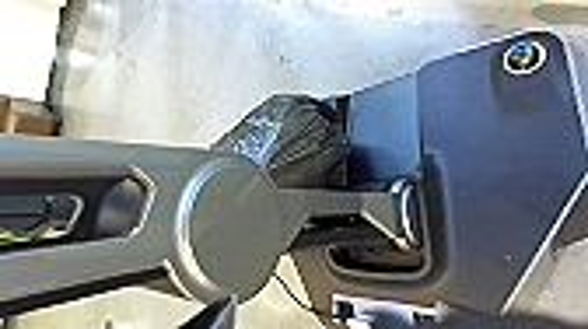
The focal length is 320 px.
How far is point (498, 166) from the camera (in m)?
0.52
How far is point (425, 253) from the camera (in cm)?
55.0
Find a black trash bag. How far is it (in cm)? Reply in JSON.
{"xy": [288, 138], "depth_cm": 56.2}
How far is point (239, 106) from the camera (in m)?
1.38
